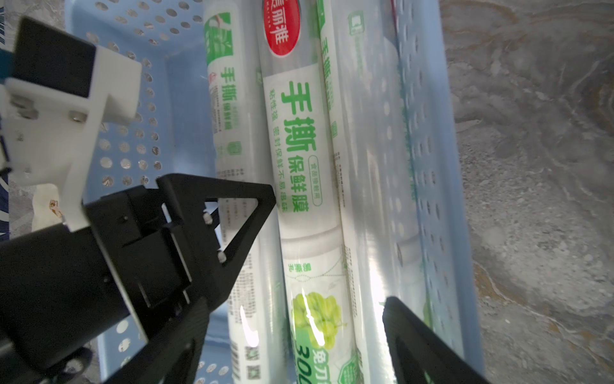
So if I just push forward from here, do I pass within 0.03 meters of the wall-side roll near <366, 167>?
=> No.
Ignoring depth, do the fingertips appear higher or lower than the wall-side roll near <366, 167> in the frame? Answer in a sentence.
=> In the frame, the fingertips appear lower than the wall-side roll near <366, 167>.
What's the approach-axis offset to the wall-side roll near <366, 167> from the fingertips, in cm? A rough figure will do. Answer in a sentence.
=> Looking down the gripper's axis, the fingertips are behind the wall-side roll near <366, 167> by 6 centimeters.
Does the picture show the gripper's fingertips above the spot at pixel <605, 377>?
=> Yes.
